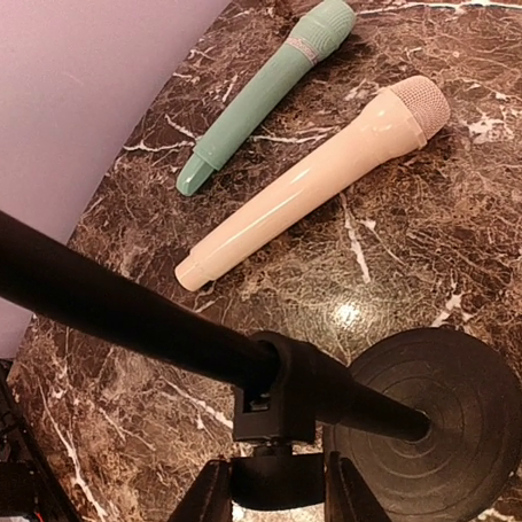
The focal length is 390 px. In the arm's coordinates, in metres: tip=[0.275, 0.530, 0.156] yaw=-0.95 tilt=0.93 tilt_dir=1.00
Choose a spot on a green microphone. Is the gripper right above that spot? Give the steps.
Green microphone: at (322, 29)
Where the gripper would land: (278, 475)
Error right in the image ≈ -0.005 m, after correcting for the viewing angle (in raw pixels, the point is right of the landing spot)
Error up in the image ≈ 0.330 m
Image right, in the arm's axes = (cos(yaw), sin(yaw)) = (cos(-0.95), sin(-0.95)) = (0.582, -0.813)
Image up, in the arm's axes = (-sin(yaw), cos(yaw)) = (0.813, 0.582)
Move = error right × image right + error up × image up = -0.005 × (0.582, -0.813) + 0.330 × (0.813, 0.582) = (0.265, 0.196) m
Target = tip + move = (0.275, 0.530) + (0.265, 0.196) = (0.540, 0.726) m
Distance to move = √(0.265² + 0.196²) = 0.330 m
Lined up (within 0.02 m)? 0.330 ≥ 0.02, so no
